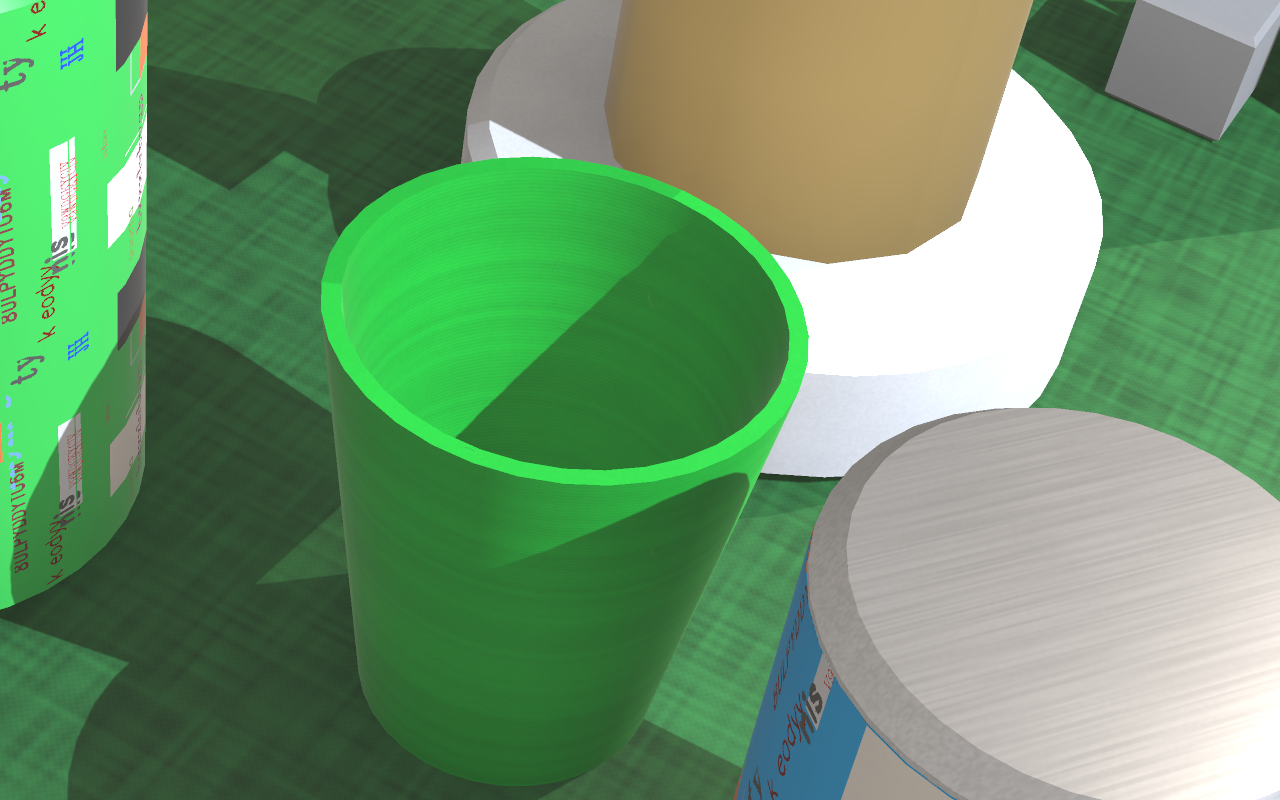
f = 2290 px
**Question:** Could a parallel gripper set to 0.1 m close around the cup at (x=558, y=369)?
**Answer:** Yes.

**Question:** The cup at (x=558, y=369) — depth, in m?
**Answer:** Around 0.394 m.

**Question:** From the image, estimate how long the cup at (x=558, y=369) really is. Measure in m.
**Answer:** Around 0.102 m.

